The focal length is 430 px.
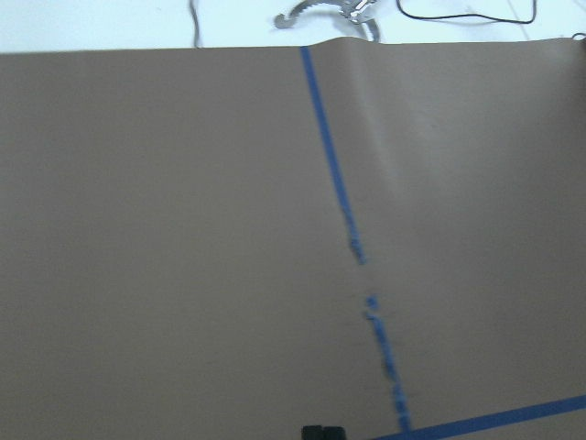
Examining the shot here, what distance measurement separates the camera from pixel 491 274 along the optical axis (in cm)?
36.5

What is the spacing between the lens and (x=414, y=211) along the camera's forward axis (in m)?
0.383

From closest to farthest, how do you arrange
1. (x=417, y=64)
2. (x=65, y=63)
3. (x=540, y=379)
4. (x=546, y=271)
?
(x=540, y=379), (x=546, y=271), (x=65, y=63), (x=417, y=64)

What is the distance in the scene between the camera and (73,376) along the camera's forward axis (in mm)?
298

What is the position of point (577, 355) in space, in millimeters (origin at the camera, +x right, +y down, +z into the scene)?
(228, 106, 340)

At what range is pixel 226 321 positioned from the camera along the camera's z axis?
32.3 centimetres

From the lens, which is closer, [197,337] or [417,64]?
[197,337]

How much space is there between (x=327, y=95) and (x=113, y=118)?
0.203 meters

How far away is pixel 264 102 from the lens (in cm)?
41.2

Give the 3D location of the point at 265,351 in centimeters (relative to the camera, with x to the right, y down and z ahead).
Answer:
(-2.1, 9.6, 31.6)

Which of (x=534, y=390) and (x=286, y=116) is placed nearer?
(x=534, y=390)

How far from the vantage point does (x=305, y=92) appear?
0.424 meters

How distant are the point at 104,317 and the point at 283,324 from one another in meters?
0.133

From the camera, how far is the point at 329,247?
0.356m

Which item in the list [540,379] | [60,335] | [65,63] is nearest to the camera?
[60,335]

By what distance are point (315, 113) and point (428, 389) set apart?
0.859 feet

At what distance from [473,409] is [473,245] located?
0.135 meters

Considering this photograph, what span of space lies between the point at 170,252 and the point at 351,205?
0.518ft

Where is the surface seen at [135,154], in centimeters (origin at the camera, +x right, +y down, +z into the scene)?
(-13.9, -6.0, 37.5)

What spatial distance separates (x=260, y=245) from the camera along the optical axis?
0.351 metres

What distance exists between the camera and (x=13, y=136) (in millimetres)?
373

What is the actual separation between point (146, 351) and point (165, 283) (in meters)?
0.051

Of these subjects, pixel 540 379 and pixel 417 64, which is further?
pixel 417 64
